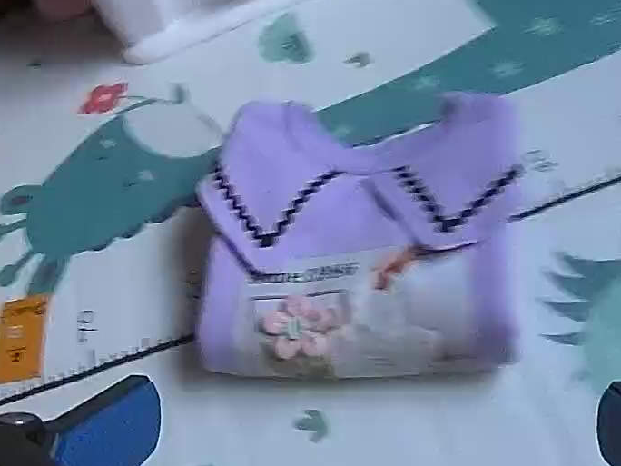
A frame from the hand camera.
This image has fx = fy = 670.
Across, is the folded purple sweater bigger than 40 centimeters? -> No
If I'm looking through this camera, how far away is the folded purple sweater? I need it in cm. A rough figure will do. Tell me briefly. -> 43 centimeters or so.
